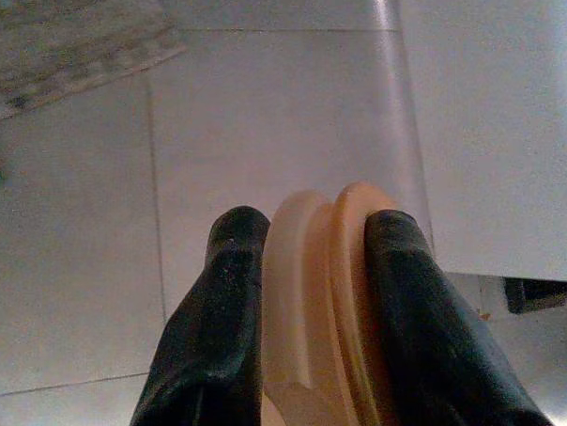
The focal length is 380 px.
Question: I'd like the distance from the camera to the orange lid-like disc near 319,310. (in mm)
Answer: roughly 74 millimetres

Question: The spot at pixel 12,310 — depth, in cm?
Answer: roughly 59.4 centimetres

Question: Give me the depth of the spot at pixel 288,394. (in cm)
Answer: roughly 6.8 centimetres

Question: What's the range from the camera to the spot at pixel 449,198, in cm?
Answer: roughly 69.2 centimetres

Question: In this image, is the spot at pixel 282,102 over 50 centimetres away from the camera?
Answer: yes

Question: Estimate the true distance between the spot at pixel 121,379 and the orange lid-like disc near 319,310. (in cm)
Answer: roughly 64.4 centimetres

